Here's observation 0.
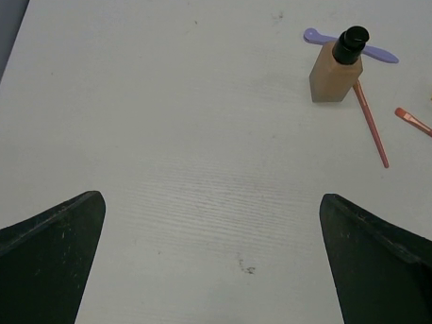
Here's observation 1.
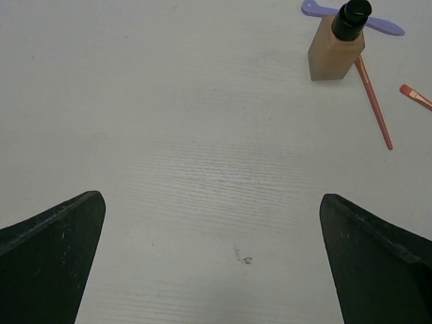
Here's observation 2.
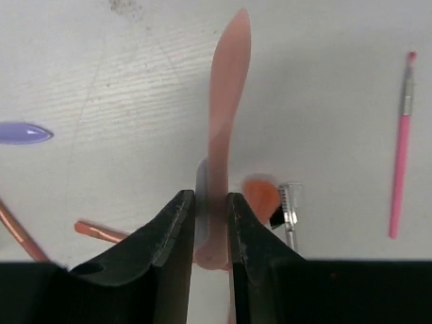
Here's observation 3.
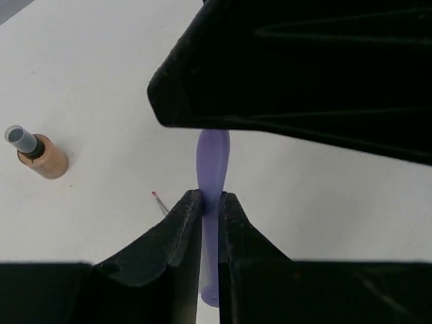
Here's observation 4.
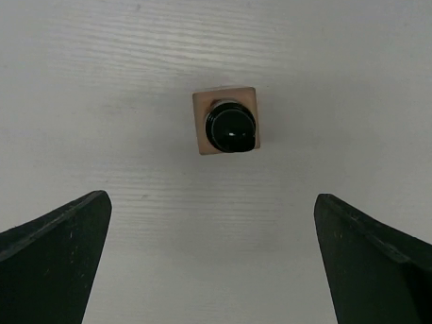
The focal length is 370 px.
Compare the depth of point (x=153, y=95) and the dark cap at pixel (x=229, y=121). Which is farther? point (x=153, y=95)
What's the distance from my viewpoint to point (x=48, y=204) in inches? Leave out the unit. 9.9
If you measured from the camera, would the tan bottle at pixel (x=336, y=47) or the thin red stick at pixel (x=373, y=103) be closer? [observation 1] tan bottle
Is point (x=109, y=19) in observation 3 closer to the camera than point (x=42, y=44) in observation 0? no
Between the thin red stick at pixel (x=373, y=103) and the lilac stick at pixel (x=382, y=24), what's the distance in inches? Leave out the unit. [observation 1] 3.4
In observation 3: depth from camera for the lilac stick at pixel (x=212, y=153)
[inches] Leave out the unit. 5.8
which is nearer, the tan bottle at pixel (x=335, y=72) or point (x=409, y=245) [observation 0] point (x=409, y=245)
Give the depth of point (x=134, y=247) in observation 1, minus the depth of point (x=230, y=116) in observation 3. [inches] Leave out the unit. 9.5
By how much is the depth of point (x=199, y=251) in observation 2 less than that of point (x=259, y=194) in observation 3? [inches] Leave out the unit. 11.0
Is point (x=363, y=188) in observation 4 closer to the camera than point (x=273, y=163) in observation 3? yes
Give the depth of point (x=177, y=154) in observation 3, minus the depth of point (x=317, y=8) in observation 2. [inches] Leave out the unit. 9.3
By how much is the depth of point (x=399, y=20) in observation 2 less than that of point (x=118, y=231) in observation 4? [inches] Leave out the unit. 1.6
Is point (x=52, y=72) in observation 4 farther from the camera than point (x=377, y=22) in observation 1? no
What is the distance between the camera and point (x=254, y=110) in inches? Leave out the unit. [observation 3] 3.2
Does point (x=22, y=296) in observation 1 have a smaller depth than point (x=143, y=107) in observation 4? yes
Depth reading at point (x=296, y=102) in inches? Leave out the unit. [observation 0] 14.8
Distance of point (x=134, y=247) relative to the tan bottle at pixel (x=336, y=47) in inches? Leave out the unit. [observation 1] 9.4
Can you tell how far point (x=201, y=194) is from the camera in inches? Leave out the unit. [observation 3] 5.7
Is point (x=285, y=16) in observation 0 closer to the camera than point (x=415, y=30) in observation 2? no
